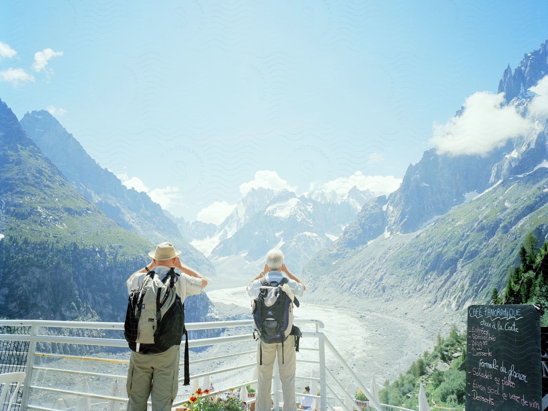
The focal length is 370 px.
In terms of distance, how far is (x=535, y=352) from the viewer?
11.0 feet

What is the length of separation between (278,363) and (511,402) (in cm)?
222

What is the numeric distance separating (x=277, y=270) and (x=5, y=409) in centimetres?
277

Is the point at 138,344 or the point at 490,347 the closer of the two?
the point at 138,344

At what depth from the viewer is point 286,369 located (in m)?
3.73

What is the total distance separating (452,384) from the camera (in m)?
67.5

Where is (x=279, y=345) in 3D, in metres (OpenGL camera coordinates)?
(0.06, -1.39, -3.72)

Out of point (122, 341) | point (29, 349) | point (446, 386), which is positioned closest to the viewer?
point (122, 341)

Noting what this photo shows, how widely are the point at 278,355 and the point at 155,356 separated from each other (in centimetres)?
133

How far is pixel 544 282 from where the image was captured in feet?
154

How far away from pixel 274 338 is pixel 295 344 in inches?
13.8

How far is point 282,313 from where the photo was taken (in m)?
3.59

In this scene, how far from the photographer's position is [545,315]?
3603cm

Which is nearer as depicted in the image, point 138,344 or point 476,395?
point 138,344

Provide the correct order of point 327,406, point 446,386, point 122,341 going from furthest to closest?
point 446,386 → point 327,406 → point 122,341

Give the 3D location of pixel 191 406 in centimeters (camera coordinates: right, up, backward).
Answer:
(-77, -188, -348)

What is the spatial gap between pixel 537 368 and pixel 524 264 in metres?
67.1

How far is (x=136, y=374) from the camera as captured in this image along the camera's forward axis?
9.41 ft

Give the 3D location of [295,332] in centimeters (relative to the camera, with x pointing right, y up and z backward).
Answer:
(21, -127, -374)

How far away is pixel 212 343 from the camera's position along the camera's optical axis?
3.50 m

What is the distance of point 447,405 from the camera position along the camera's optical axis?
6353cm

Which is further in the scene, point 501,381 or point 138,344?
point 501,381

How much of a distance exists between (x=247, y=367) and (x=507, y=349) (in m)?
2.71
